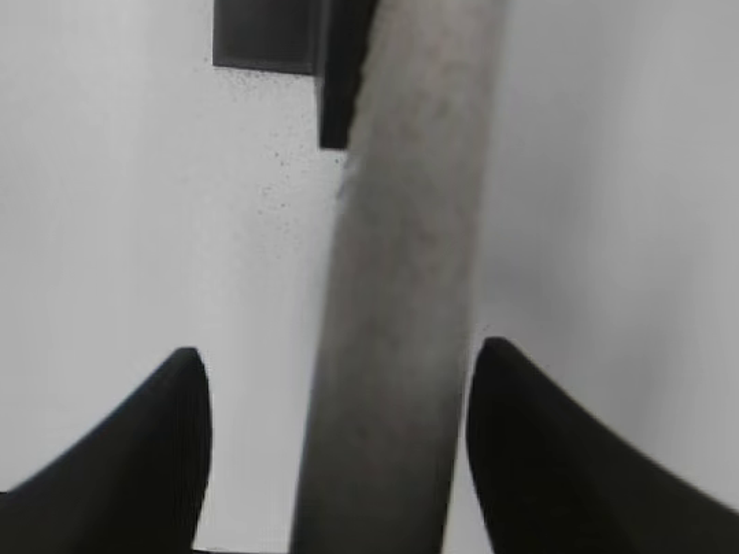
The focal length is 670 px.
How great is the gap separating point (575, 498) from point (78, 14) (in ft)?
0.598

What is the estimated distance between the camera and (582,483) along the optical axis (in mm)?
78

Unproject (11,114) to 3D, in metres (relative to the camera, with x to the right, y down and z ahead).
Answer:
(-0.106, -0.048, 0.196)

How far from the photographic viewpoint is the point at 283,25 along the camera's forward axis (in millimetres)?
190

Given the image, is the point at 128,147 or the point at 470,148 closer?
the point at 470,148

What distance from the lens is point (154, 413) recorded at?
9.2 cm

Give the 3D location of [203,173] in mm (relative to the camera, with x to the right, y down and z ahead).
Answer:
(-52, -32, 208)

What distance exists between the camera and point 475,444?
11.7cm

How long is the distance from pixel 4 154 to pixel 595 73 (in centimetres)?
18.1

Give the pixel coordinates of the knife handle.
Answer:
(396,299)

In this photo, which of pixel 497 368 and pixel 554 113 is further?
pixel 554 113

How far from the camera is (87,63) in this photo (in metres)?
0.193

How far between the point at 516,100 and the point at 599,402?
0.390 ft

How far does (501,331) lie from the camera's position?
24.1 cm

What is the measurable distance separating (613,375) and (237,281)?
0.141 metres

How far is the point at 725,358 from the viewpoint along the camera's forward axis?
254 millimetres

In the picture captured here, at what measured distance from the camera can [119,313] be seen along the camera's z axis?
0.224 metres

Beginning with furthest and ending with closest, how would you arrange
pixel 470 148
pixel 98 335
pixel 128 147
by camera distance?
pixel 98 335
pixel 128 147
pixel 470 148
